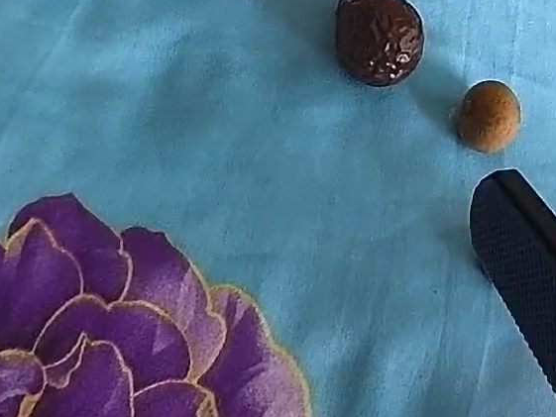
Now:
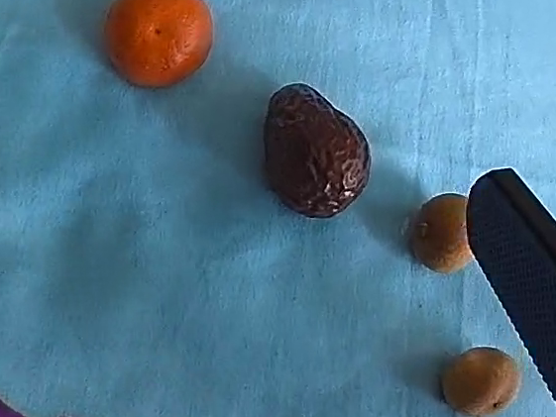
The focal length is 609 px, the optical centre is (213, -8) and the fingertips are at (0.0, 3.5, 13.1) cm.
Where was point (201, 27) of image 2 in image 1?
out of view
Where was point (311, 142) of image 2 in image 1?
[375, 7]
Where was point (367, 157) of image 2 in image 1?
[421, 34]
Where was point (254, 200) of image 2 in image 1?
[323, 70]
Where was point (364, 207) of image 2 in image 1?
[417, 90]
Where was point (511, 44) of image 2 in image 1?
out of view
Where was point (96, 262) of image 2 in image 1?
[183, 100]
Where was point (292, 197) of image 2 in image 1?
[357, 61]
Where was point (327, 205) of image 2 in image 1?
[386, 67]
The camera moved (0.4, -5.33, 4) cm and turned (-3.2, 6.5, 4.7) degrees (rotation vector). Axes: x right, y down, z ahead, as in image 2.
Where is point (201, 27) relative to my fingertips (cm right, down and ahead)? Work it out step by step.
Match in image 1: out of view, so can't triangulate
Estimated depth ≈ 19.9 cm
Right of the camera = (x - centre x) × depth / focal length = (201 - 213) × 19.9 / 609 = -0.4 cm
Down from the camera = (y - centre y) × depth / focal length = (27 - (-8)) × 19.9 / 609 = 1.1 cm
From the fingertips = (right, down, depth) - fingertips = (-0.4, 1.1, 19.9) - (0.0, 3.5, 13.1) = (-0.4, -2.4, 6.8) cm
Would the fingertips close on that exact spot? no
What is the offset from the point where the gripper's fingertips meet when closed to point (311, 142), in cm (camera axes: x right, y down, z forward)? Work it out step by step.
Match in image 1: (375, 7)
Lens distortion: small
With the camera's turn undone = (375, 7) rotated by (3.2, -6.5, -4.7) degrees = (302, -37)
Parallax in y = -37 - 142 = -179 px
Pixels from centre = -37 - (-8) = -29 px
Depth = (focal length × move down - pixels from centre × move ahead) / parallax = (609 × (-5.33) - (-29) × 4) / (-179) = (-3245.97 - (-116)) / (-179) = -3129.97 / (-179) = 17.5 cm
Right of the camera = (x - centre x) × depth / focal length = (311 - 213) × 17.5 / 609 = 2.8 cm
Down from the camera = (y - centre y) × depth / focal length = (142 - (-8)) × 17.5 / 609 = 4.3 cm
From the fingertips = (right, down, depth) - fingertips = (2.8, 4.3, 17.5) - (0.0, 3.5, 13.1) = (2.8, 0.8, 4.4) cm
Would the fingertips close on that exact spot? no
